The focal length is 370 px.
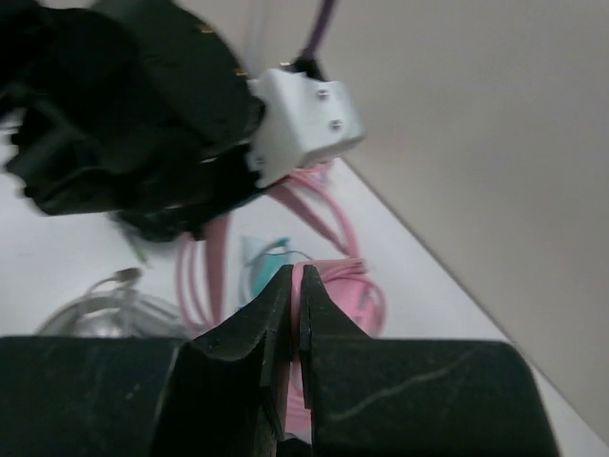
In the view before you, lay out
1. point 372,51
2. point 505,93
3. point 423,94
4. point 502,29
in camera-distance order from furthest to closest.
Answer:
point 372,51
point 423,94
point 505,93
point 502,29

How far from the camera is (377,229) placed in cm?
79.8

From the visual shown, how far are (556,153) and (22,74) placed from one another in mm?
620

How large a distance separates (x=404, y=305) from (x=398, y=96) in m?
0.397

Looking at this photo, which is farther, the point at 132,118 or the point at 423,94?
the point at 423,94

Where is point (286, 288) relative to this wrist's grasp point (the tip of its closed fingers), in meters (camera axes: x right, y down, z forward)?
(-0.002, 0.000, -0.034)

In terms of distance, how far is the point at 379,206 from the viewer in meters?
0.841

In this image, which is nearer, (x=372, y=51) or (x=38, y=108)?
(x=38, y=108)

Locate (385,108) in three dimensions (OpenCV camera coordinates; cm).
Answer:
(14.5, -23.4, 74.3)

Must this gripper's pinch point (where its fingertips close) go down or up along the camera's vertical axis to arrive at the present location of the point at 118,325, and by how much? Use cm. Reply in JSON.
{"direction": "down", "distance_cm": 11.6}

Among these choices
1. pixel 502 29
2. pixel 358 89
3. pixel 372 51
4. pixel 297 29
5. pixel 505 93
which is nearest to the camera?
pixel 502 29

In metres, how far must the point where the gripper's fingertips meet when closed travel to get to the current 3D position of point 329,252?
0.578

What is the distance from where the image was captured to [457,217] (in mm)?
720

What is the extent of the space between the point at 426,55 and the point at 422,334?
0.492m

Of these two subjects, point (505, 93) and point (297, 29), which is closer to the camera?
point (505, 93)

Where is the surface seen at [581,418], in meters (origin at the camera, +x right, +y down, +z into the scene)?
(0.500, 0.358, 0.686)

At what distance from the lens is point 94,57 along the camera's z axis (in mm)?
132

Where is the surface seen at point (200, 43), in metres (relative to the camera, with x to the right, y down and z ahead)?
(-0.045, -0.072, 0.147)

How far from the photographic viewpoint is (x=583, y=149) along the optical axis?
1.692ft

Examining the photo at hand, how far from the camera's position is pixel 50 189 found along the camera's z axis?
17.1cm

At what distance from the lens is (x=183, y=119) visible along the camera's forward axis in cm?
13.6

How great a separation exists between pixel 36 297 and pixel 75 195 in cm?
46.3

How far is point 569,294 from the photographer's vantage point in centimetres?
61.5

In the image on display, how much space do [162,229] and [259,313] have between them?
0.540m

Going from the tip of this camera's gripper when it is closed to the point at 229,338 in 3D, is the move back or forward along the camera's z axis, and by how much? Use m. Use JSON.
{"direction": "back", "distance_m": 0.072}

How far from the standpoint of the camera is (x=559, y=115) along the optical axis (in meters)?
0.521

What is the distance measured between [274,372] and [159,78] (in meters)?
0.108
